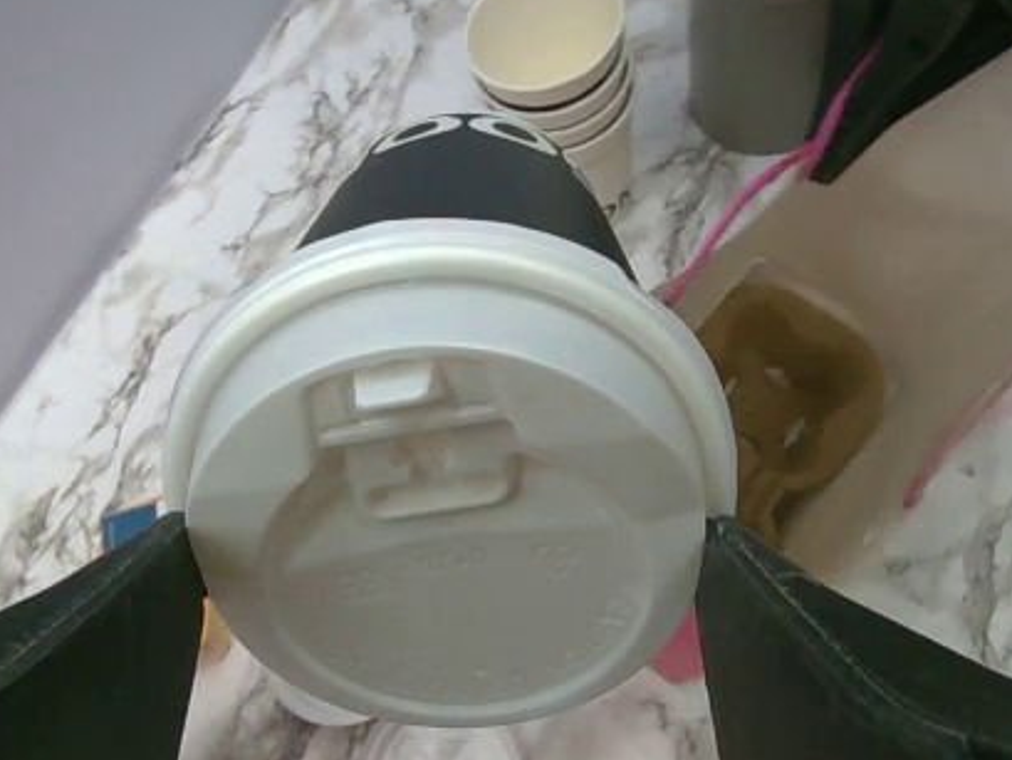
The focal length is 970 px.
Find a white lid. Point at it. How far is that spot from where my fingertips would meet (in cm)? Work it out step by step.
Where the fingertips would meet: pixel (452, 542), depth ≈ 14.9 cm
White lid: pixel (451, 446), depth ≈ 13.2 cm
Forward = object depth - fingertip depth = 13.2 - 14.9 = -1.7 cm
Right of the fingertips ≈ 0.1 cm
Down from the fingertips ≈ -1.5 cm
Distance = √(forward² + right² + down²) = √((-1.7)² + 0.1² + (-1.5)²) = 2.3 cm
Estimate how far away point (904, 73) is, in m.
0.281
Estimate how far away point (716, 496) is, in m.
0.142
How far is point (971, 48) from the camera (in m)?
0.295
